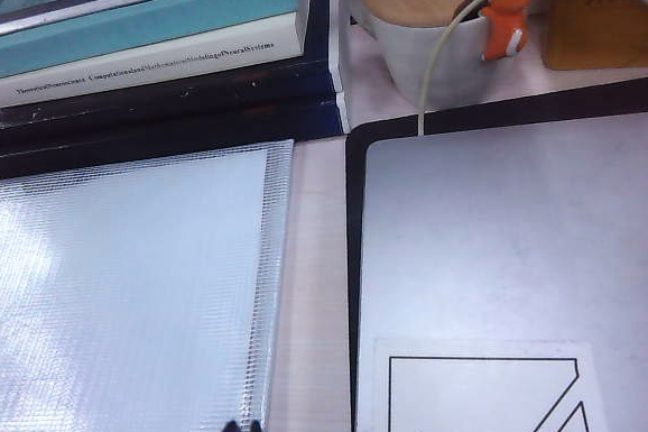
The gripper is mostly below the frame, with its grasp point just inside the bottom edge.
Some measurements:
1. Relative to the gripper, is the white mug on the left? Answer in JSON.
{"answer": false}
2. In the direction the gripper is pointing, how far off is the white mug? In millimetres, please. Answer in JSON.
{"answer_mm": 263}
